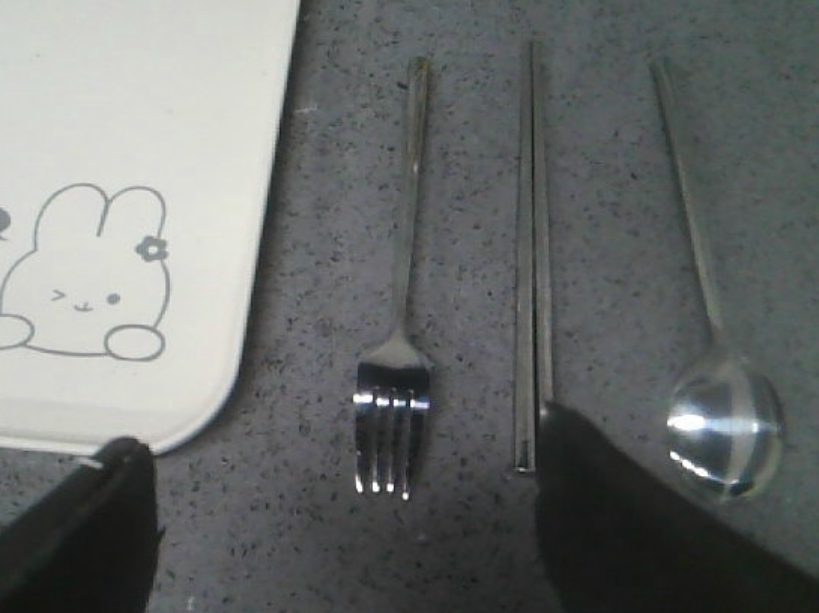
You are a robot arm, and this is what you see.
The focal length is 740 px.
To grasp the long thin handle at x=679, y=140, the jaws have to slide right.
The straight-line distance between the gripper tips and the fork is 132 millimeters.
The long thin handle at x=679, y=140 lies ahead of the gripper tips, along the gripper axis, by 202 millimeters.
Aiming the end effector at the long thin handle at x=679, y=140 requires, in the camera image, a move up.
